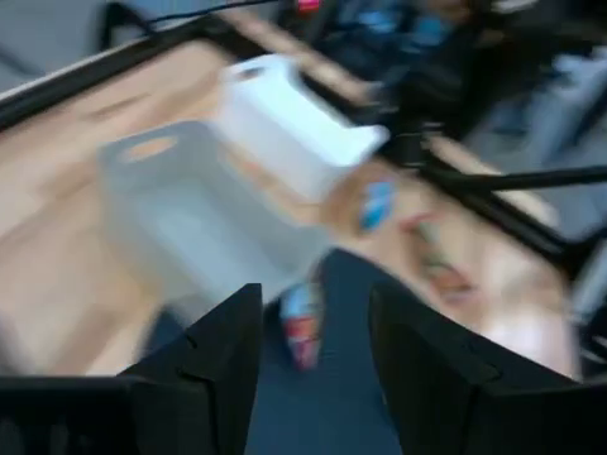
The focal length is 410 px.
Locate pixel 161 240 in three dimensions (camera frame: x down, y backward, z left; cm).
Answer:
(1.0, -31.2, 11.1)

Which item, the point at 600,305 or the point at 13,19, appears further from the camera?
the point at 13,19

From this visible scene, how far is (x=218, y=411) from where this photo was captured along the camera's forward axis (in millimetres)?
59

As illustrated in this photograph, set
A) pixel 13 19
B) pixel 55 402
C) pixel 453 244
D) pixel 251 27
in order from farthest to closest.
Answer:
pixel 13 19
pixel 251 27
pixel 453 244
pixel 55 402

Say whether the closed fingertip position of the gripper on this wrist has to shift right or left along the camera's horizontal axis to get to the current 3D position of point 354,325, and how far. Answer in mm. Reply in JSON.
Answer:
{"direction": "right", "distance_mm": 50}

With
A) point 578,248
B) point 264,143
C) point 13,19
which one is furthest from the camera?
point 13,19

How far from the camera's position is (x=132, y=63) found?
1.776 feet

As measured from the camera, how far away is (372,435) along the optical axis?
1.202 feet

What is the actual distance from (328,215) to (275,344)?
0.678 feet

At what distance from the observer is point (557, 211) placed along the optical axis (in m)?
0.792

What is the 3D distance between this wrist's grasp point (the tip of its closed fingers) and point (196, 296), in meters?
0.241

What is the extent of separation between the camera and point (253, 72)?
0.575 metres

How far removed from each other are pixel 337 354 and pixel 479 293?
0.269 meters

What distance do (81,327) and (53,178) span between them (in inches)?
6.39

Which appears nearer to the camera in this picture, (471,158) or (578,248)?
(578,248)

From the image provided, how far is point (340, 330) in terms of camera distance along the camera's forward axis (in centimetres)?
42.3

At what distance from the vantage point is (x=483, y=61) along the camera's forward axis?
552 mm

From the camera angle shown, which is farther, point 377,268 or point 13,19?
point 13,19

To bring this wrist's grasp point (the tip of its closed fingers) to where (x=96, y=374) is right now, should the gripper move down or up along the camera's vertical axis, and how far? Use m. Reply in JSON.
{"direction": "down", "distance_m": 0.092}

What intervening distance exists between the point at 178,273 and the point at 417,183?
1.544 feet

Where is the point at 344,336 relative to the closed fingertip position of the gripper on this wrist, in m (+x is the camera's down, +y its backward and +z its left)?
(0.092, -0.311, -0.038)

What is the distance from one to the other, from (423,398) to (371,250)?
1.502 ft

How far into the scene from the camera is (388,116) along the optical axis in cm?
66.7

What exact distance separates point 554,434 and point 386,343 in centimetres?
4.7

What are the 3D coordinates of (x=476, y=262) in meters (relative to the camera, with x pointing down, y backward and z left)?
(0.052, -0.616, -0.254)

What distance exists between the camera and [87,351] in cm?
30.6

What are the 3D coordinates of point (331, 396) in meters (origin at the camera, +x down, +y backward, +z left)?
(0.154, -0.373, -0.026)
